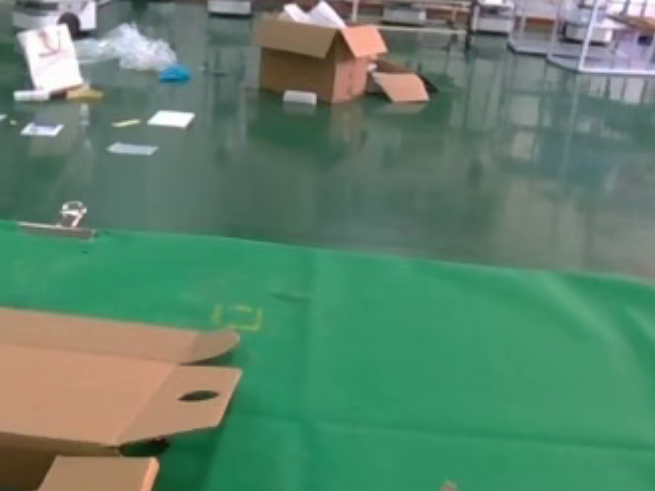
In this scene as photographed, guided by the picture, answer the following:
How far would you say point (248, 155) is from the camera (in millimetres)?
3253

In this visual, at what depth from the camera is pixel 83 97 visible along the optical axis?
148.14 inches

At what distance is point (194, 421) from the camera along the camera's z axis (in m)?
0.424

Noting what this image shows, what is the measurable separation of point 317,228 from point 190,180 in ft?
1.950

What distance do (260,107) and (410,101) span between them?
79.5 centimetres

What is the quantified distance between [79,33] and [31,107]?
1.328 metres

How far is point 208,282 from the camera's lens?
67.2 centimetres

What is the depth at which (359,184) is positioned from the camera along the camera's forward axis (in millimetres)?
3082

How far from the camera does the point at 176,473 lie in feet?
1.466

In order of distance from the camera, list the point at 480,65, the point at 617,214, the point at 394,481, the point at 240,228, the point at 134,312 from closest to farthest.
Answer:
the point at 394,481
the point at 134,312
the point at 240,228
the point at 617,214
the point at 480,65

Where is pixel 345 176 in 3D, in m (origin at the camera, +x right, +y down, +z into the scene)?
(0.068, -0.275, 3.160)

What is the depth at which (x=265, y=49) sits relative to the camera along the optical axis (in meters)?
4.075

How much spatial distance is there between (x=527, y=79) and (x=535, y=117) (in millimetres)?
721

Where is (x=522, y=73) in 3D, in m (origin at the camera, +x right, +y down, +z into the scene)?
(1.159, -1.028, 4.809)

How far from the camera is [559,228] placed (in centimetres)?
283.6

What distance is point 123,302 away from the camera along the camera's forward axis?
2.069 ft

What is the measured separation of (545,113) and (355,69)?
99.7 centimetres

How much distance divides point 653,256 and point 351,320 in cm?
230.4

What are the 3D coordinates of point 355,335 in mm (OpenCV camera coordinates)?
(21, 69, 612)

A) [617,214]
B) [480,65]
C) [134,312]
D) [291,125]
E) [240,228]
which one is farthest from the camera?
[480,65]

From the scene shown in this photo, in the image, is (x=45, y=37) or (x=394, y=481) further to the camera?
(x=45, y=37)

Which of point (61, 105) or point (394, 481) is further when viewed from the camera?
point (61, 105)

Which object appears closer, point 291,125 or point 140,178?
point 140,178
